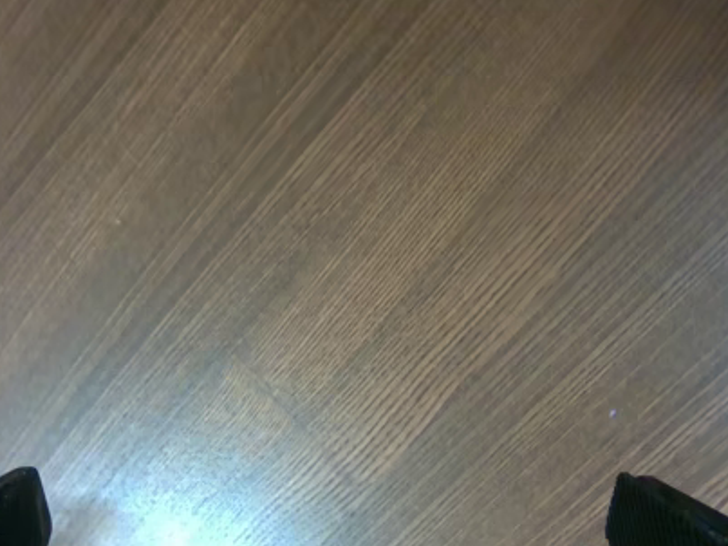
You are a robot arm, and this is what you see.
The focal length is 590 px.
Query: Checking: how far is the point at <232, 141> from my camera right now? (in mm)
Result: 319 millimeters
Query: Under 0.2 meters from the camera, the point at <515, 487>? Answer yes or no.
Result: no
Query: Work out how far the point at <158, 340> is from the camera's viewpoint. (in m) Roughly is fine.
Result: 0.33 meters
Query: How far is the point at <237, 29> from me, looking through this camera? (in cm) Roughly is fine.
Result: 32 centimeters
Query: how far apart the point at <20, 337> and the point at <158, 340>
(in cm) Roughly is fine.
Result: 10 centimeters
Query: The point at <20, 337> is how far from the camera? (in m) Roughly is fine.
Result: 0.35 meters
